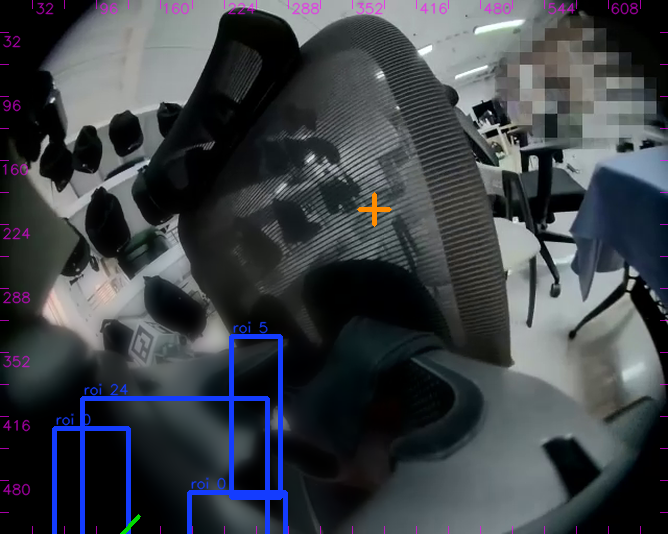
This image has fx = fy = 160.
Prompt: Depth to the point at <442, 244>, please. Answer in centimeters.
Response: 11.2

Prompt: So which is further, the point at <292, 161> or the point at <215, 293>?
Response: point at <215, 293>

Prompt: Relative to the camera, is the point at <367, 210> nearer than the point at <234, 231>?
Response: yes

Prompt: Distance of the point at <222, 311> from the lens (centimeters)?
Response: 27.4

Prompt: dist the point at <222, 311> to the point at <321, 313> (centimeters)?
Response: 23.9

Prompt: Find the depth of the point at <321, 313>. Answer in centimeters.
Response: 17.6

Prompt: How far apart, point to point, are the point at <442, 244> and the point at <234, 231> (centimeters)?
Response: 26.4

